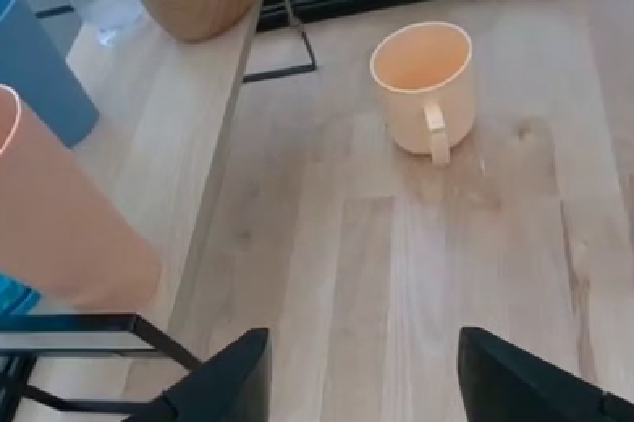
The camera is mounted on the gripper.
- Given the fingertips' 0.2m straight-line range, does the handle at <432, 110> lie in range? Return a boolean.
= false
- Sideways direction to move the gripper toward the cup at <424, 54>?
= right
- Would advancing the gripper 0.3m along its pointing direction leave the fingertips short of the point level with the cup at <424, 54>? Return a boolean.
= true
